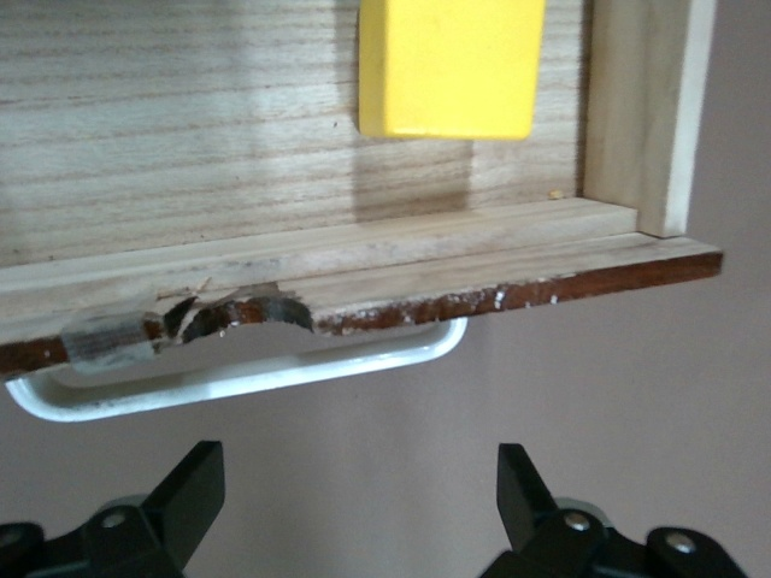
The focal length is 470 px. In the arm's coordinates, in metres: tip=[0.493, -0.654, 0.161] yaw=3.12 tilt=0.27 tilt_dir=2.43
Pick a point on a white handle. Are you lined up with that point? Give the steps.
White handle: pixel (49, 400)
Spot straight below the gripper: (323, 322)
Error right in the picture ~ -0.104 m
Error up in the picture ~ 0.028 m (measured parallel to the ground, though from here the point appears below the landing spot)
Picture right, in the arm's axes = (cos(yaw), sin(yaw)) = (cos(3.12), sin(3.12)) = (-1.000, 0.022)
Picture up, in the arm's axes = (-sin(yaw), cos(yaw)) = (-0.022, -1.000)
Move = error right * picture right + error up * picture up = -0.104 * (-1.000, 0.022) + 0.028 * (-0.022, -1.000) = (0.103, -0.030) m
Target = tip + move = (0.493, -0.654) + (0.103, -0.030) = (0.596, -0.684) m
Length of the move = sqrt(0.103**2 + (-0.030)**2) = 0.107 m
Lined up (within 0.02 m)? 0.107 >= 0.02, so no
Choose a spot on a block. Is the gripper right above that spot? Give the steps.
Block: pixel (448, 66)
Spot straight below the gripper: (323, 322)
Error right in the picture ~ 0.031 m
Error up in the picture ~ 0.132 m
Picture right, in the arm's axes = (cos(yaw), sin(yaw)) = (cos(3.12), sin(3.12)) = (-1.000, 0.022)
Picture up, in the arm's axes = (-sin(yaw), cos(yaw)) = (-0.022, -1.000)
Move = error right * picture right + error up * picture up = 0.031 * (-1.000, 0.022) + 0.132 * (-0.022, -1.000) = (-0.034, -0.131) m
Target = tip + move = (0.493, -0.654) + (-0.034, -0.131) = (0.459, -0.785) m
Length of the move = sqrt((-0.034)**2 + (-0.131)**2) = 0.135 m
Lined up (within 0.02 m)? 0.135 >= 0.02, so no
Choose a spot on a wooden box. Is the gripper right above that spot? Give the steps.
Wooden box: pixel (196, 192)
Spot straight below the gripper: (323, 322)
Error right in the picture ~ -0.052 m
Error up in the picture ~ 0.096 m
Picture right, in the arm's axes = (cos(yaw), sin(yaw)) = (cos(3.12), sin(3.12)) = (-1.000, 0.022)
Picture up, in the arm's axes = (-sin(yaw), cos(yaw)) = (-0.022, -1.000)
Move = error right * picture right + error up * picture up = -0.052 * (-1.000, 0.022) + 0.096 * (-0.022, -1.000) = (0.050, -0.097) m
Target = tip + move = (0.493, -0.654) + (0.050, -0.097) = (0.543, -0.751) m
Length of the move = sqrt(0.050**2 + (-0.097)**2) = 0.109 m
Lined up (within 0.02 m)? 0.109 >= 0.02, so no
